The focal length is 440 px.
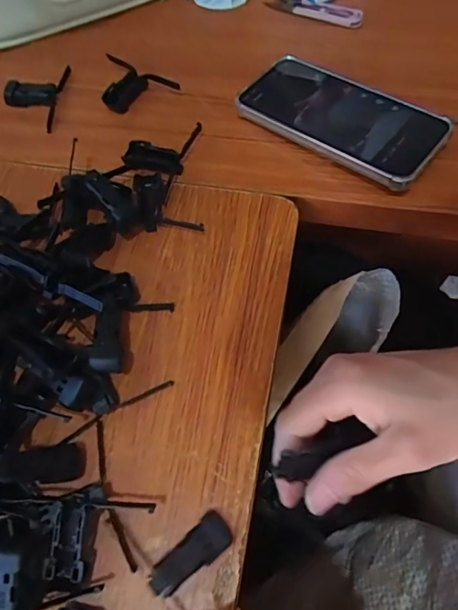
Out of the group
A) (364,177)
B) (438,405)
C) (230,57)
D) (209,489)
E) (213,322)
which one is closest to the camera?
(438,405)

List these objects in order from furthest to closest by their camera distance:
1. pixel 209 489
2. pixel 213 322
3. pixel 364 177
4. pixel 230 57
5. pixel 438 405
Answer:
pixel 230 57 → pixel 364 177 → pixel 213 322 → pixel 209 489 → pixel 438 405

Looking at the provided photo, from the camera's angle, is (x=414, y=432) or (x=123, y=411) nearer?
(x=414, y=432)

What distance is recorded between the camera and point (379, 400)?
0.201m

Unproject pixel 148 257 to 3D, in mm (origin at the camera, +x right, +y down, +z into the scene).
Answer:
(-60, -35, 332)

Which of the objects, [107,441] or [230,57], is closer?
[107,441]

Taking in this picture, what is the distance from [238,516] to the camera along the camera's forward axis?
0.252 metres

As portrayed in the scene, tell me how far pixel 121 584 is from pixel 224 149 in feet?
1.049

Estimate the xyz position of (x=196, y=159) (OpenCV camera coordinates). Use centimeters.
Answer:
(-2.7, -12.3, 37.5)

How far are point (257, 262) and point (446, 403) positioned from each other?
0.548 ft

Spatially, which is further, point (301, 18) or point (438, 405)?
point (301, 18)

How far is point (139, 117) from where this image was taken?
39.8 centimetres

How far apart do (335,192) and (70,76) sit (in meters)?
0.282

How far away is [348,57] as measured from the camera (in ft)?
1.404

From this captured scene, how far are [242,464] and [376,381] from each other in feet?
0.344

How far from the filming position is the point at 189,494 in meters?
0.259

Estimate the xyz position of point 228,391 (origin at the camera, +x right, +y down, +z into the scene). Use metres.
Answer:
(0.000, 0.055, 0.283)

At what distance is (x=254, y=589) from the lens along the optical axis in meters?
0.418

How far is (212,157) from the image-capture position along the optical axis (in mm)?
374

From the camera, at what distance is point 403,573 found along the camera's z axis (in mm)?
328

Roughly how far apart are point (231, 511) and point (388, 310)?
0.196 meters

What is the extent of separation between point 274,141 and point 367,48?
0.149 metres

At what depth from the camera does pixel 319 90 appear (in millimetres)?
384
